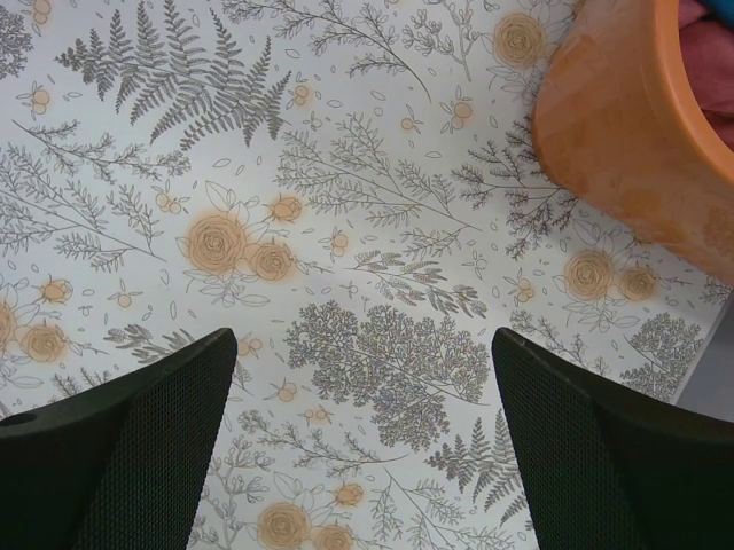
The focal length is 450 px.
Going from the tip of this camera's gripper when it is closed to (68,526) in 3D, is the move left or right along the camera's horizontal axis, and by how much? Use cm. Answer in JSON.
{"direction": "left", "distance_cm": 4.5}

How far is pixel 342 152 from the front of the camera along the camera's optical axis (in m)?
0.324

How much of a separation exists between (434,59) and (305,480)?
12.86 inches

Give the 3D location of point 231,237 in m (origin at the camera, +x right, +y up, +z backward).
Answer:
(-0.098, 0.030, -0.323)

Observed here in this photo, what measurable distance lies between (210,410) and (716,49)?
31.0 centimetres

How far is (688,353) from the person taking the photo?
355 mm

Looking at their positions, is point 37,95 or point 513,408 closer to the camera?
point 513,408

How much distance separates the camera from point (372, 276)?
33.2cm

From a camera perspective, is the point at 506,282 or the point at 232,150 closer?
the point at 232,150

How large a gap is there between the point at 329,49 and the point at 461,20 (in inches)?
3.86

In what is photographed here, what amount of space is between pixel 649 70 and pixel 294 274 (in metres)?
0.238

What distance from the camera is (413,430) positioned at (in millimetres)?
343

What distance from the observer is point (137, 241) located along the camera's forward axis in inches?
12.52

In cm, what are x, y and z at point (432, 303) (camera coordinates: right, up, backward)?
(4.9, -1.7, -33.7)

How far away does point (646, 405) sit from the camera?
0.084 meters

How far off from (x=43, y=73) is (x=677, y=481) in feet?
1.305

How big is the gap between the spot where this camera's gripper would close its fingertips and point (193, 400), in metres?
0.057

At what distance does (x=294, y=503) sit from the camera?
34.1cm

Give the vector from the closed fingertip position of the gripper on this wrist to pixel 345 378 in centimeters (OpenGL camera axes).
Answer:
(-1.5, -5.4, -18.7)

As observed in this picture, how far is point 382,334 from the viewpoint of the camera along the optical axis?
0.336 metres

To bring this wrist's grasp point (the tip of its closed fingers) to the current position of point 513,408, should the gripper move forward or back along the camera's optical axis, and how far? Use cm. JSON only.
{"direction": "back", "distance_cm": 2.0}

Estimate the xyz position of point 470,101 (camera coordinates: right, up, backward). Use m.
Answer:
(0.076, 0.131, -0.328)

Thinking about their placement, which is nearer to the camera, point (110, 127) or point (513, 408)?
point (513, 408)

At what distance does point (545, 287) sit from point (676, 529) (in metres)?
0.294

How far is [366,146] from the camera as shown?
32.5 centimetres
